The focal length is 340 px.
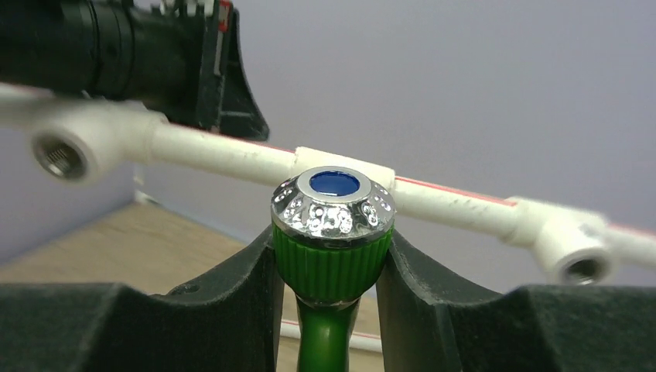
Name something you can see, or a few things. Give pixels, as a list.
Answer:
- green water faucet (333,263)
- T-fitting (344,160)

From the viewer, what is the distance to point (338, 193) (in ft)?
0.351

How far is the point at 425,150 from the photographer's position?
0.572 m

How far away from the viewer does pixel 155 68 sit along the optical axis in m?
0.204

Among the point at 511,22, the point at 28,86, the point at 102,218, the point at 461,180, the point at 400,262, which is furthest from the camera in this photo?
the point at 102,218

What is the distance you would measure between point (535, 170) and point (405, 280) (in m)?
0.543

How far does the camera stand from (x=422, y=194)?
0.680 ft

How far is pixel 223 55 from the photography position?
0.742 feet

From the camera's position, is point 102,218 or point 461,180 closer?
point 461,180

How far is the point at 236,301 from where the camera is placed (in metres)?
0.067

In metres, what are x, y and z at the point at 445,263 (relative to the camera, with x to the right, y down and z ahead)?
(0.211, 0.137, 0.638)

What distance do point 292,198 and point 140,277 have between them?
614 millimetres

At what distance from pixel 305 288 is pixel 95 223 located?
2.533 feet

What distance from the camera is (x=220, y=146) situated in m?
0.203

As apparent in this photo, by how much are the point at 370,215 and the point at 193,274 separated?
0.613 metres

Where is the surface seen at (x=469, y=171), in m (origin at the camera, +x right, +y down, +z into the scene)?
(0.226, -0.033, 0.562)

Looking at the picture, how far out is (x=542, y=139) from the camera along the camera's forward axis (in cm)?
50.6

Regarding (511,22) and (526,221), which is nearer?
(526,221)
